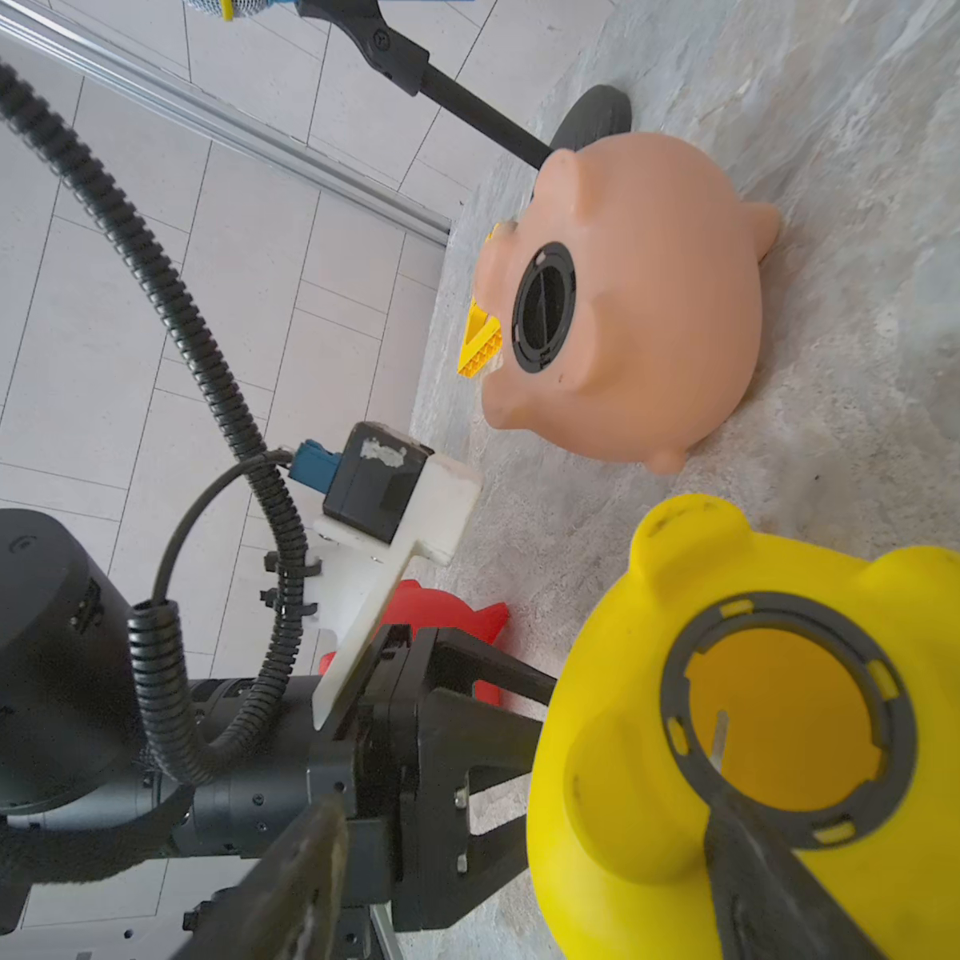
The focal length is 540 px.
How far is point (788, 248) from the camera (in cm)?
23.0
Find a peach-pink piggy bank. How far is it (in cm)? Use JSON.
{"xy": [621, 282], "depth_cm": 17.9}
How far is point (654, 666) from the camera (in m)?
0.11
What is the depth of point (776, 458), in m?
0.21
